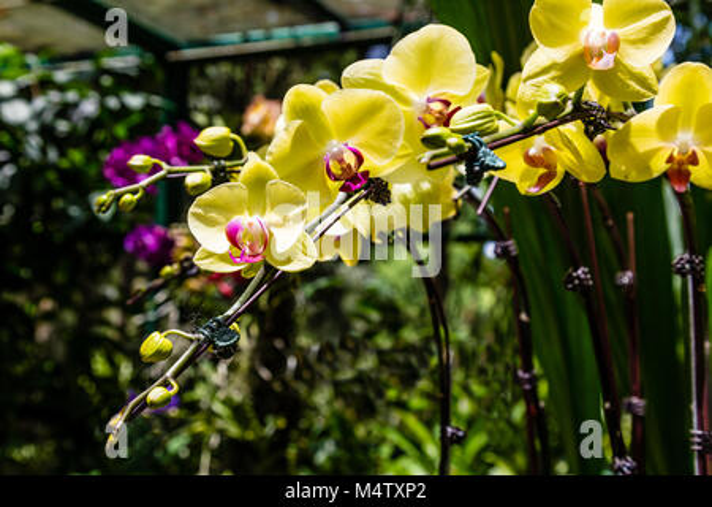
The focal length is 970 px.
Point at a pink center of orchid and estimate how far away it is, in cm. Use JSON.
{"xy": [541, 163], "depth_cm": 73.4}
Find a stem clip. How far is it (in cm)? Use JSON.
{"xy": [220, 338], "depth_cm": 63.2}
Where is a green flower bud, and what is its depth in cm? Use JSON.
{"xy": [475, 121], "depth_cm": 66.2}
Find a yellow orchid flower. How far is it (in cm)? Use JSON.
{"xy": [423, 87], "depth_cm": 73.8}
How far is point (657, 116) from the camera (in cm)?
70.2
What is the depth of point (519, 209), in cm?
96.8
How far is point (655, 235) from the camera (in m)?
1.04
